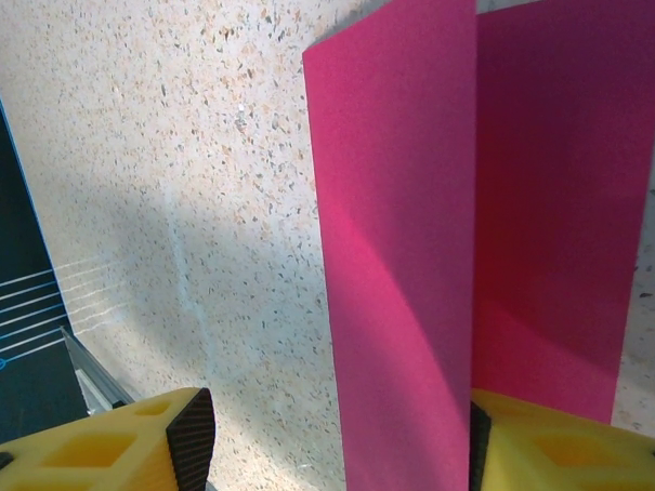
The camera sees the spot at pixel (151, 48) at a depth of 206 mm.
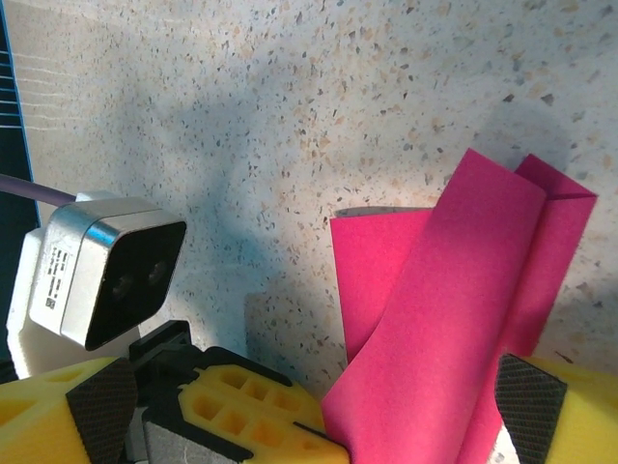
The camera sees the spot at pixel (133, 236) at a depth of 121 mm.
